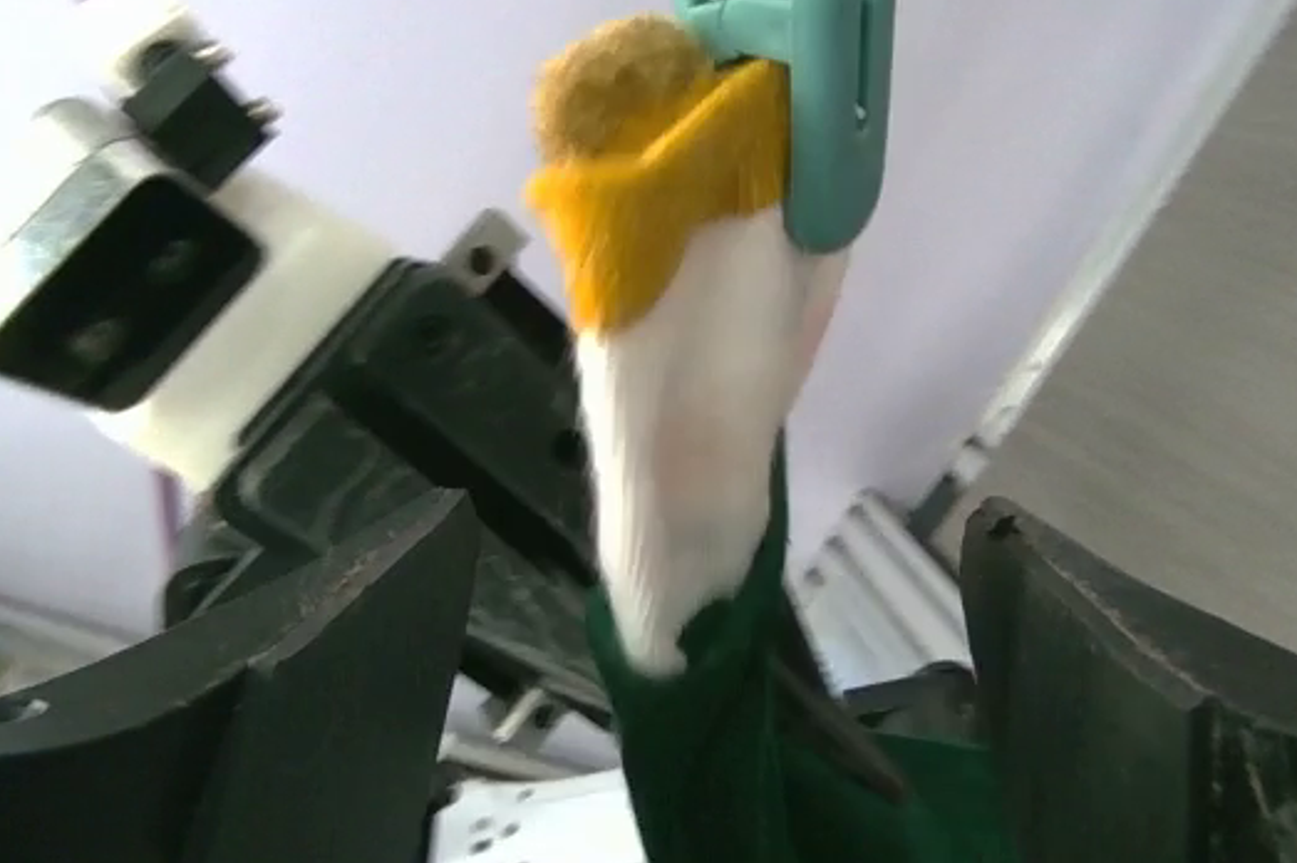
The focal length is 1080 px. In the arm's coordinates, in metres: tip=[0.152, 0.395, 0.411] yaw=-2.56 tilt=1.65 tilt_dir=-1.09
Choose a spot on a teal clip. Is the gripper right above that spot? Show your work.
Teal clip: pixel (812, 23)
Spot straight below the gripper: right of the picture
Gap right in the picture ≈ 0.058 m (measured in the arm's xy plane; from this camera angle, the point appears left of the landing spot)
Gap up in the picture ≈ 0.016 m
Picture right, in the arm's axes = (cos(yaw), sin(yaw)) = (cos(-2.56), sin(-2.56)) = (-0.836, -0.549)
Picture up, in the arm's axes = (-sin(yaw), cos(yaw)) = (0.549, -0.836)
Move = gap right × picture right + gap up × picture up = 0.058 × (-0.836, -0.549) + 0.016 × (0.549, -0.836) = (-0.040, -0.045) m
Target = tip + move = (0.152, 0.395) + (-0.040, -0.045) = (0.112, 0.350) m
Length of the move = √((-0.040)² + (-0.045)²) = 0.060 m
Lined up (within 0.02 m)? 0.060 ≥ 0.02, so no
